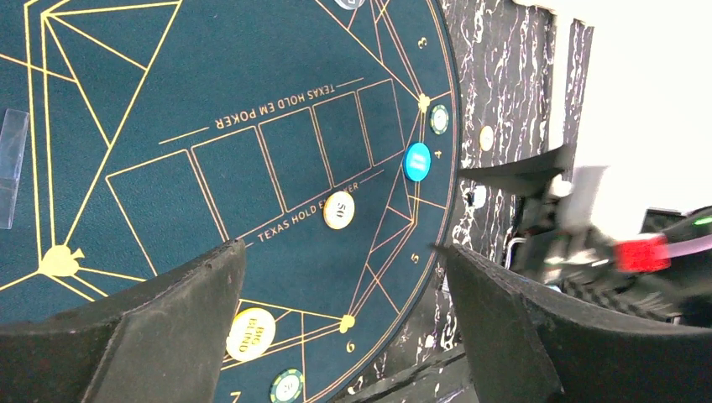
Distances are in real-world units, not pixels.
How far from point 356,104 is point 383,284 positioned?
0.227 metres

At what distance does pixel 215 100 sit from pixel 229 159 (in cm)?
5.0

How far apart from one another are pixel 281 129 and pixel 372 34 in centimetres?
15.9

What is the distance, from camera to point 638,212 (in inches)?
9.35

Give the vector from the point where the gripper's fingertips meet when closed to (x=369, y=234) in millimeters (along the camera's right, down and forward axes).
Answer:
(27, 18, 291)

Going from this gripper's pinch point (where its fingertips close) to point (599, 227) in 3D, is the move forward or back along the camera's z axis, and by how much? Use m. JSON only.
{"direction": "forward", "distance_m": 0.075}

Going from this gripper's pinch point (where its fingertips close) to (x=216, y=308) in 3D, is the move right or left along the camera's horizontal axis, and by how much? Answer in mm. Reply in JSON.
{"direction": "left", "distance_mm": 41}

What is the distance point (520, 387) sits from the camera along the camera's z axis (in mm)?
85

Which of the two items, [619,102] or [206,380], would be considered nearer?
[206,380]

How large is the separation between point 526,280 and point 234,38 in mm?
290

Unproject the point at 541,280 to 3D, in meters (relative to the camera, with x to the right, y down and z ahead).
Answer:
(0.147, 0.058, 0.277)

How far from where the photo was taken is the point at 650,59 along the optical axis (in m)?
0.821

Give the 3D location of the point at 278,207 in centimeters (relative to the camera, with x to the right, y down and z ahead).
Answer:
(-6.8, 0.3, 34.9)

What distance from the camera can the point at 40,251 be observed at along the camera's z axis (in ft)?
0.765

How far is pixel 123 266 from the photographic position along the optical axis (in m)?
0.266

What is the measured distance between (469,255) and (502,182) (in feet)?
0.810

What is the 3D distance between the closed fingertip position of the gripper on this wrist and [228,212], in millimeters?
196

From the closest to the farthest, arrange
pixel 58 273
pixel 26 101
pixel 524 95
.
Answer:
pixel 26 101 < pixel 58 273 < pixel 524 95

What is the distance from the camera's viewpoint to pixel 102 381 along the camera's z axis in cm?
6.4

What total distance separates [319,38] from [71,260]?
279 millimetres

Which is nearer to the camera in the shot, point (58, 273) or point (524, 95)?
point (58, 273)

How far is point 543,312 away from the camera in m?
0.077

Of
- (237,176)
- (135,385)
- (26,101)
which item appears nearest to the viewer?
(135,385)

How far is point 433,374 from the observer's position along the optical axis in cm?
60.0

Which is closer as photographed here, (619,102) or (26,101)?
(26,101)

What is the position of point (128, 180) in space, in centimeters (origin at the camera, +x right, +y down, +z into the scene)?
(-16.0, -1.8, 26.1)

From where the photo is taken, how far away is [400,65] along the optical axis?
0.435m
